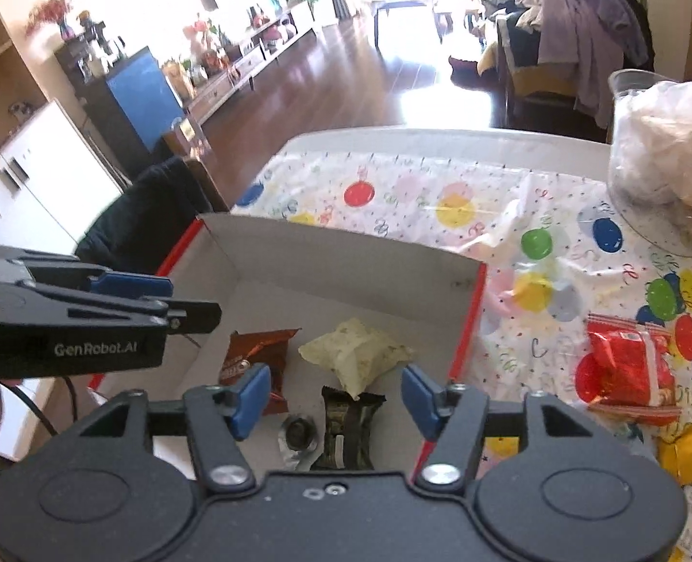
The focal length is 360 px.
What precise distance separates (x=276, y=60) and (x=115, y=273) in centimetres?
387.6

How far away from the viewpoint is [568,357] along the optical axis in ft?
0.91

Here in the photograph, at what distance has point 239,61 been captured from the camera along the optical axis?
8.112ft

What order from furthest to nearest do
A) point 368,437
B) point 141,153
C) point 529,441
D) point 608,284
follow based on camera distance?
1. point 141,153
2. point 608,284
3. point 368,437
4. point 529,441

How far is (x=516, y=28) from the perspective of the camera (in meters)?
1.24

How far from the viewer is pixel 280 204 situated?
0.49 metres

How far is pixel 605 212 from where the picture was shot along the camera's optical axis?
35.5cm

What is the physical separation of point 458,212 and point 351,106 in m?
2.09

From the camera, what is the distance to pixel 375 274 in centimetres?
30.5

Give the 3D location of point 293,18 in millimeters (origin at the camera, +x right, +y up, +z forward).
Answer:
(-540, 2841, 3087)

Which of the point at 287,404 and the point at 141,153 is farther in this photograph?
the point at 141,153

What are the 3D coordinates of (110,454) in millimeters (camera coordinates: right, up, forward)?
(-45, -33, 52)

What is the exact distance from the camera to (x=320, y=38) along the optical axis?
347.0 centimetres

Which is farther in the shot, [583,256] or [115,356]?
[583,256]

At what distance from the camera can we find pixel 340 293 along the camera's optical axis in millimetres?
354

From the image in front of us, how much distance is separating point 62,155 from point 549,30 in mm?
2443

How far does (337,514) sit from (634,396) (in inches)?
11.40

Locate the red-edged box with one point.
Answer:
[465, 327]
